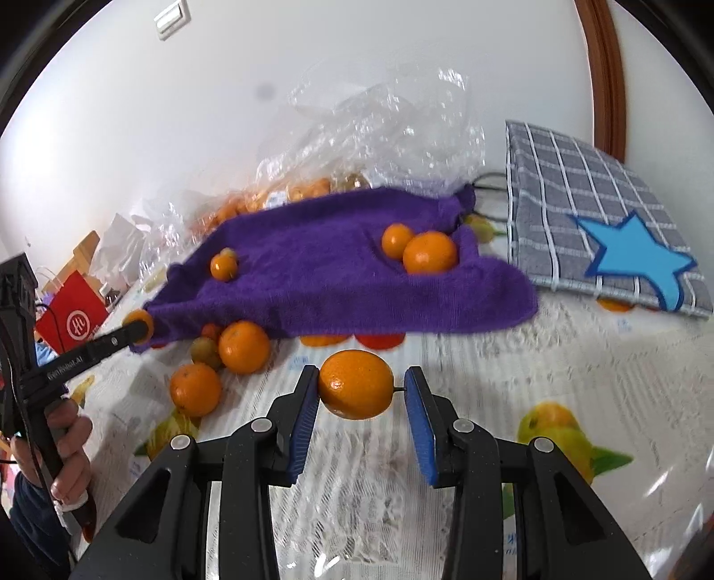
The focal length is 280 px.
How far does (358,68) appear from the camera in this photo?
0.345 metres

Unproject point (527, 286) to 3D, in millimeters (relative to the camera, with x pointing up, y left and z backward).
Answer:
(12, -115, -168)

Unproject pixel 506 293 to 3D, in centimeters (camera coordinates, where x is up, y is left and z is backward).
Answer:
(0.6, -9.5, -16.3)

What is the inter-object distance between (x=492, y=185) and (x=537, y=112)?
0.234 m

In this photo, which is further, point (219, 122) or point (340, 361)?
point (219, 122)

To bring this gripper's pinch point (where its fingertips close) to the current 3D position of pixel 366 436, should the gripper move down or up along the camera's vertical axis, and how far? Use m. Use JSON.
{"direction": "down", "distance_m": 0.037}

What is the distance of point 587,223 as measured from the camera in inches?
8.07

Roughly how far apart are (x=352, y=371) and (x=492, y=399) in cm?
8.8

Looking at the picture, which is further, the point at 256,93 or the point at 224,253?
the point at 256,93

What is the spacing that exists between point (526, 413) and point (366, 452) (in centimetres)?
9.1

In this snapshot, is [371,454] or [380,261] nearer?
[371,454]

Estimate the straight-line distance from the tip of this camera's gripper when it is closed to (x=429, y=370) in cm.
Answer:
5.2

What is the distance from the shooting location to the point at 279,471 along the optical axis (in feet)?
0.202

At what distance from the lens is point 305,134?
41.9 centimetres

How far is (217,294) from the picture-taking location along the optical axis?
279mm

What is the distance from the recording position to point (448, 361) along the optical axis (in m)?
0.164

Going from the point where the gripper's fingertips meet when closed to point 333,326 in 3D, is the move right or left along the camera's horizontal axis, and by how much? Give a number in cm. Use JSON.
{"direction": "left", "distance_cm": 2.2}

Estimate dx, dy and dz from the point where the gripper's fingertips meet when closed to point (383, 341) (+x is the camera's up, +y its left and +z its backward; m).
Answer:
(0.010, -0.013, -0.059)

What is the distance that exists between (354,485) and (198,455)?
85 millimetres

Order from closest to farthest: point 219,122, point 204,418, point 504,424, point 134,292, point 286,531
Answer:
point 286,531 < point 504,424 < point 204,418 < point 134,292 < point 219,122

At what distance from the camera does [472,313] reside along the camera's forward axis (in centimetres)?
16.6

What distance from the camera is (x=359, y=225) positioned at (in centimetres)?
31.9

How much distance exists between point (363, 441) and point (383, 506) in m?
0.039

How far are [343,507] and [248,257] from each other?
0.308 meters

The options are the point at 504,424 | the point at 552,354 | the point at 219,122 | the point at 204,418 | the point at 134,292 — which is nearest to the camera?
the point at 504,424

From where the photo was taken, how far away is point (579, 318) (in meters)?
0.154

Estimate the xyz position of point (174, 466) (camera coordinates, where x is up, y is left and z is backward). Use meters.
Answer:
(-0.043, 0.050, -0.051)
